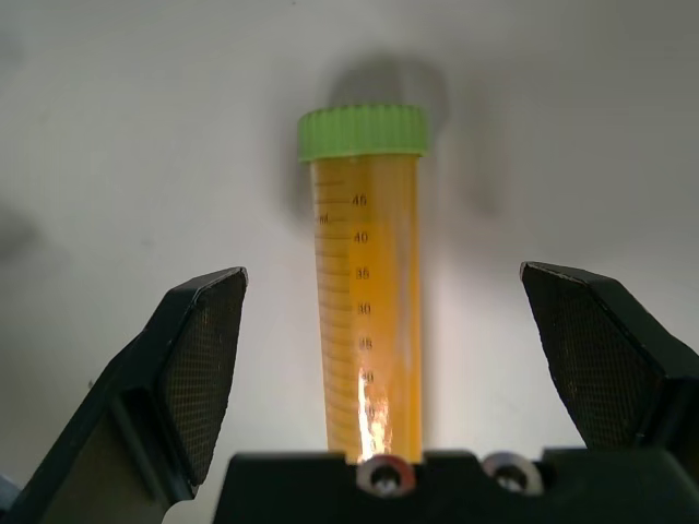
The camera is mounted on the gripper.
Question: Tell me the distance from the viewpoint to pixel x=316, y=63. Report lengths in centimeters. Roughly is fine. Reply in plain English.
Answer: Seen from the camera, pixel x=316, y=63 lies at a depth of 13 centimeters.

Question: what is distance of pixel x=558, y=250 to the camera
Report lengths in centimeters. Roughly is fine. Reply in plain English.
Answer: The distance between the lens and pixel x=558, y=250 is 12 centimeters.

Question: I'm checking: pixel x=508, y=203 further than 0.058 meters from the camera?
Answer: yep

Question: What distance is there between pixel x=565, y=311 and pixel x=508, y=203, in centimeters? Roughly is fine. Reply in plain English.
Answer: Measured in 3D, the distance from pixel x=565, y=311 to pixel x=508, y=203 is 4 centimeters.

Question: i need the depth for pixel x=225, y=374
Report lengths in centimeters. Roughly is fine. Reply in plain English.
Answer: From the viewpoint of this photo, pixel x=225, y=374 is 9 centimeters away.

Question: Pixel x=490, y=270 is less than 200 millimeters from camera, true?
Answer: yep

